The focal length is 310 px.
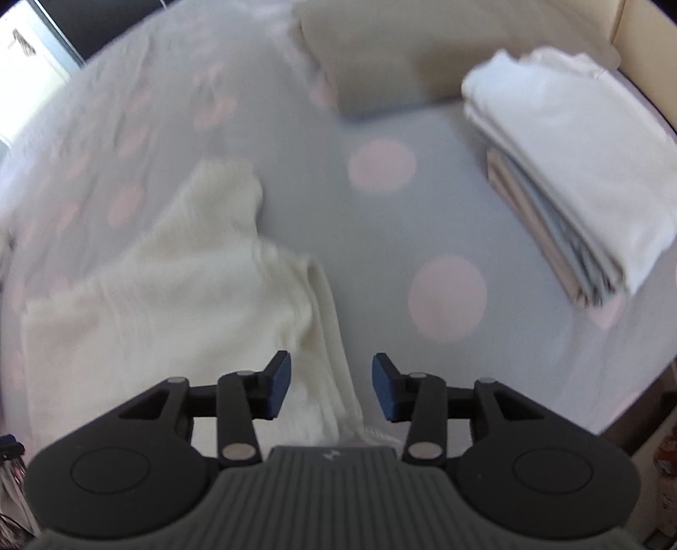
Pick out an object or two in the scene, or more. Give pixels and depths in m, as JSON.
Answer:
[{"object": "cream knitted garment", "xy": [169, 292], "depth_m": 0.262}, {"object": "pink-dotted grey bedsheet", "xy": [381, 220], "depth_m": 0.290}]

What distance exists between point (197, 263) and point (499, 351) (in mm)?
264

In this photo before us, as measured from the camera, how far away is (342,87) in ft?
0.991

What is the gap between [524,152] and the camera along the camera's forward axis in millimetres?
203

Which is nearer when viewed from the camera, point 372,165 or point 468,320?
point 468,320

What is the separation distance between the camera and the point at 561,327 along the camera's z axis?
226 millimetres

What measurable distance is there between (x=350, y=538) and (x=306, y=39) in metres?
0.484

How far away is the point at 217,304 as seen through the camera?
0.253m

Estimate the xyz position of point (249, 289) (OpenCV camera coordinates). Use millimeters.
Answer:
(-66, 4, 247)

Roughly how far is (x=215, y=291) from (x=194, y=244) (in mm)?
52

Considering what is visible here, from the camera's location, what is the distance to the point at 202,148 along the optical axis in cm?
37.7

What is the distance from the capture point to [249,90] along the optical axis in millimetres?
404

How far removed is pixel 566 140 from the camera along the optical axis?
186 millimetres

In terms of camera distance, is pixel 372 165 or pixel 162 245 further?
pixel 372 165

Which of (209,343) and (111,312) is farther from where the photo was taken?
(111,312)

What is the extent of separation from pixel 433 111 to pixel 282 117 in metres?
0.188

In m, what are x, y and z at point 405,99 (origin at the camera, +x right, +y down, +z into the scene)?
(0.084, -0.212, 0.315)

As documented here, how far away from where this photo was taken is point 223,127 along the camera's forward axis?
38.3cm
